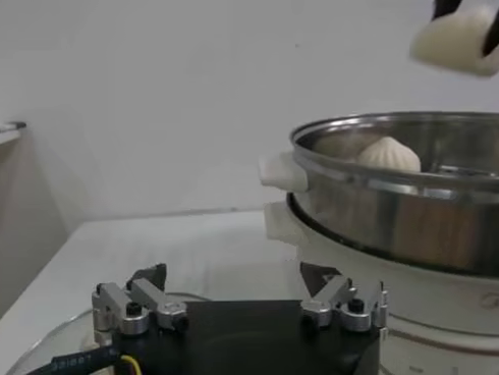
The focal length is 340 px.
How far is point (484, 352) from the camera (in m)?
0.251
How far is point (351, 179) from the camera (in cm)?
26.3
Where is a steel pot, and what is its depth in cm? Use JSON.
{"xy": [448, 219], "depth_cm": 22.6}
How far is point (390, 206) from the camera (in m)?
0.246
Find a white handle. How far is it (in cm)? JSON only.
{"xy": [282, 174], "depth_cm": 32.8}
